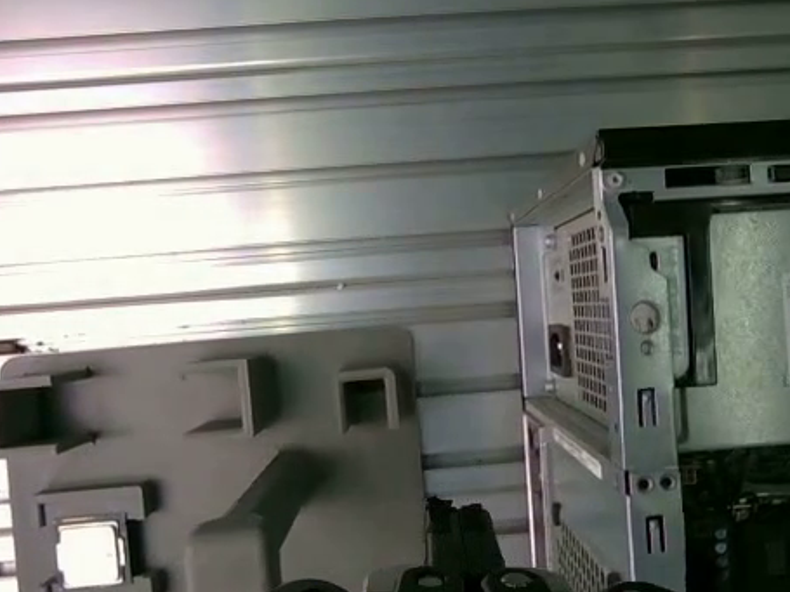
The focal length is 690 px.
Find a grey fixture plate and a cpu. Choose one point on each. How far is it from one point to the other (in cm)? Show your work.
Grey fixture plate: at (309, 410), depth ≈ 36.7 cm
Cpu: at (91, 552), depth ≈ 35.0 cm
Difference in the image plane ≈ 13.1 cm
Depth difference = 36.7 - 35.0 = 1.7 cm
Distance = sqrt(difference in the image plane^2 + depth difference^2) = sqrt(13.1^2 + 1.7^2) = 13.2 cm
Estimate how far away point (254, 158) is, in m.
0.370
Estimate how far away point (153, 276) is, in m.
0.370
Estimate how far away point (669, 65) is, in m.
0.375
